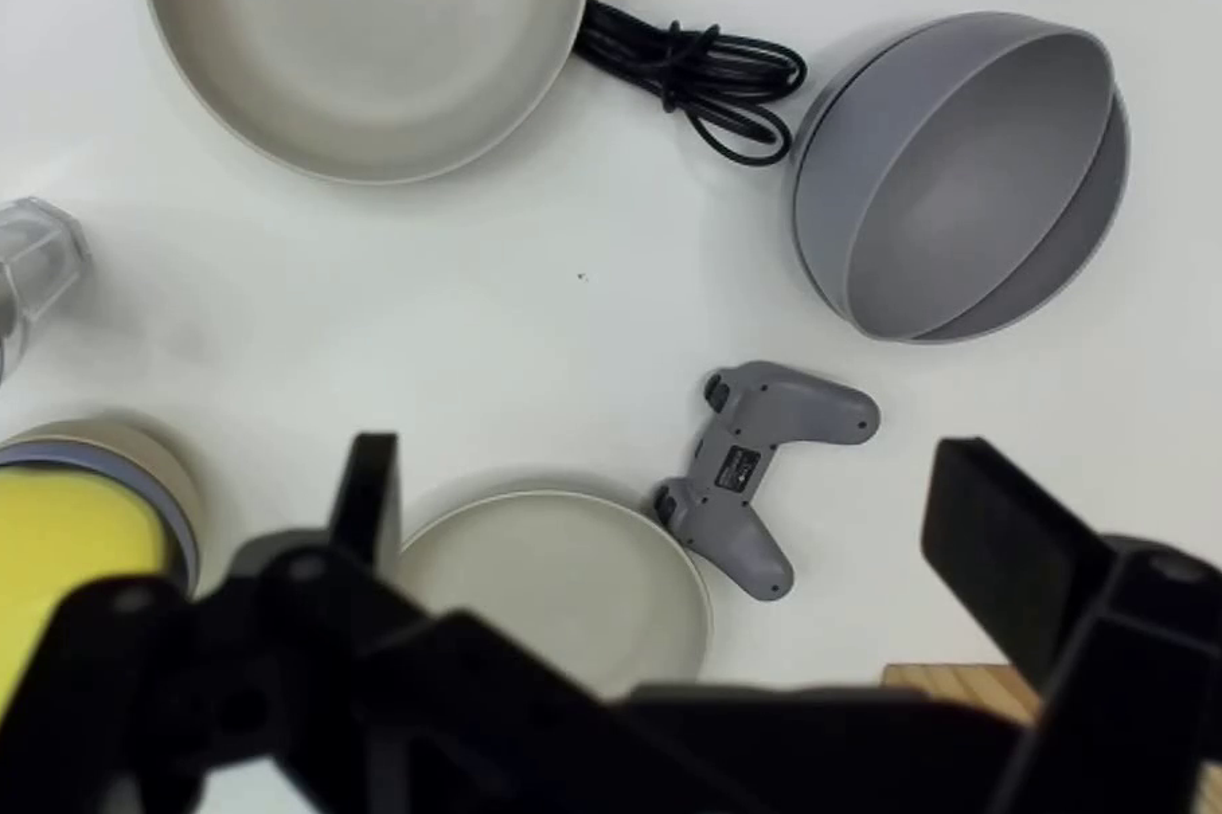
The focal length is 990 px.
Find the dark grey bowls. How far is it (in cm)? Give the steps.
Position in the image: (965, 177)
Opposite edges: (795, 177), (1124, 177)
Span in the image = 1124 - 795 = 329 px
True span ~ 17.3 cm
Distance from the camera = focal length * true span / span in the image = 990 * 17.3 / 329 = 52.1 cm
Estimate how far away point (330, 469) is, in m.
0.639
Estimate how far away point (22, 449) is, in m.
0.533
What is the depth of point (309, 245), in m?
0.584
